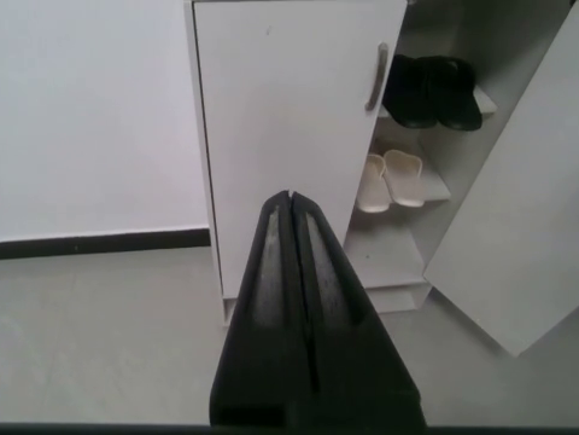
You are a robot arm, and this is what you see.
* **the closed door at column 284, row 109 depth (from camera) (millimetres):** 519
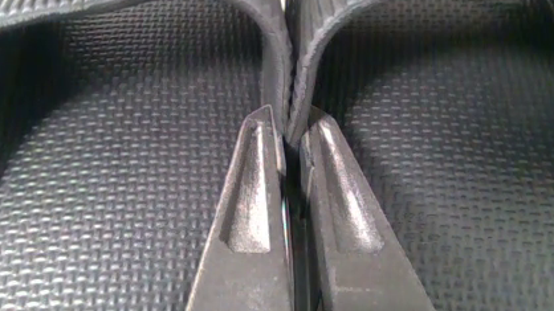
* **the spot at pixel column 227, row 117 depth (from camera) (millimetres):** 202
